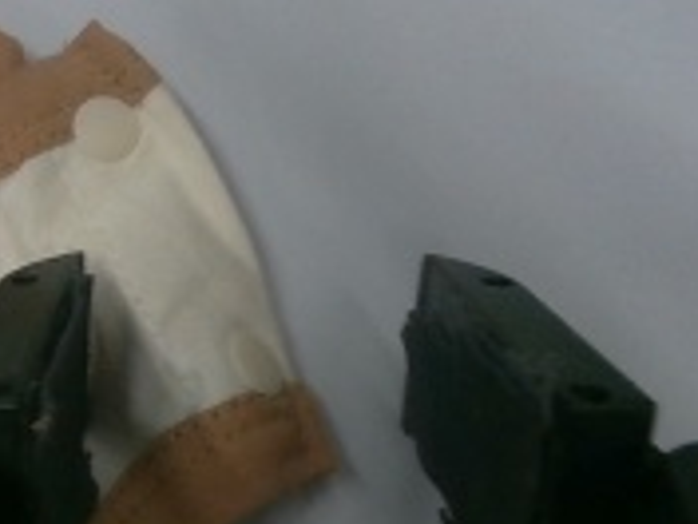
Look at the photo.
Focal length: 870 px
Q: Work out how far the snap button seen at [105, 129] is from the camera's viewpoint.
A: Around 11.9 centimetres.
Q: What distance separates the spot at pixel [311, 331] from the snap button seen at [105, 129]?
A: Around 4.1 centimetres.
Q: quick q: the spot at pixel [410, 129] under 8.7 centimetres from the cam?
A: No.
